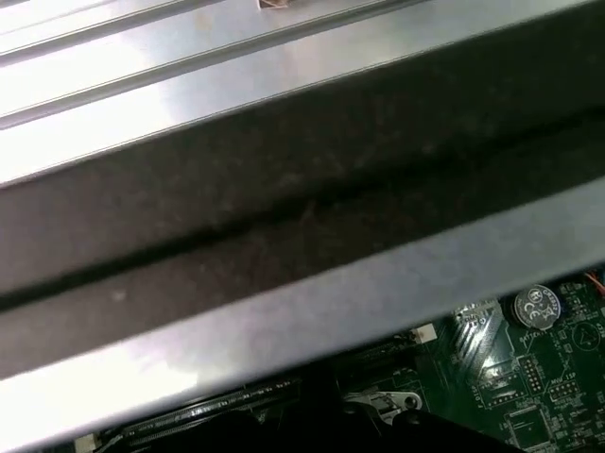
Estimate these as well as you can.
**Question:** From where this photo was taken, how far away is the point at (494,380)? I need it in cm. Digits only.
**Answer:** 16.5

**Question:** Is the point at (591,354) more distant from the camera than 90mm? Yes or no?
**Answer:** yes

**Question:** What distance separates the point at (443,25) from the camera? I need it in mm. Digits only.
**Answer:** 219

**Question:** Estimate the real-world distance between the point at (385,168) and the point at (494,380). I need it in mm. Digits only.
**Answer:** 175

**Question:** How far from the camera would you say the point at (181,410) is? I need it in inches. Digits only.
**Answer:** 6.5

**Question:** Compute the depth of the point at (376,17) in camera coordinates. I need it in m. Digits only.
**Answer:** 0.220

